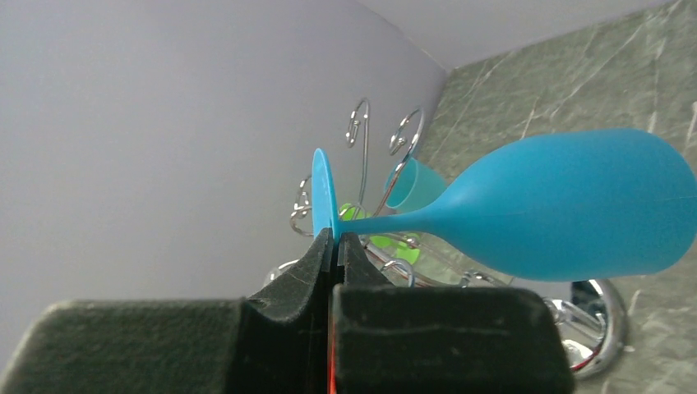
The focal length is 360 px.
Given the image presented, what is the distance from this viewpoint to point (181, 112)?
0.647 metres

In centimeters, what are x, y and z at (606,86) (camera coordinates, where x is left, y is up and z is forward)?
(-35.9, 15.6, 50.5)

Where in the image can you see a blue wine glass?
(567, 214)

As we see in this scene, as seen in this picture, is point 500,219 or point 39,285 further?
point 39,285

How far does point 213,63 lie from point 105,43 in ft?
0.553

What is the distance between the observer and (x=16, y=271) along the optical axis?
56.7 cm

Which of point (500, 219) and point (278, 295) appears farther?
point (500, 219)

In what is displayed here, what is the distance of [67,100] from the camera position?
571 millimetres

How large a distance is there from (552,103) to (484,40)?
23.5 cm

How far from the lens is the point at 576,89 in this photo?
54.5 centimetres

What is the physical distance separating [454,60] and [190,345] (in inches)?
35.81

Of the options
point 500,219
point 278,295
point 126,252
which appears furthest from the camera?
point 126,252

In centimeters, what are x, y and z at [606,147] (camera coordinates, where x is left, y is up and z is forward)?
(-11.2, 2.1, 15.8)

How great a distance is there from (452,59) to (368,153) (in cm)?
30.2

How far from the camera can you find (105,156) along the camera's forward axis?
60.3 centimetres

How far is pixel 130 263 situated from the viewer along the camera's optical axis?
2.079 ft

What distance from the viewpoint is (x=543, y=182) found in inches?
6.07

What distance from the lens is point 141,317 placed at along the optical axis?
0.106 feet
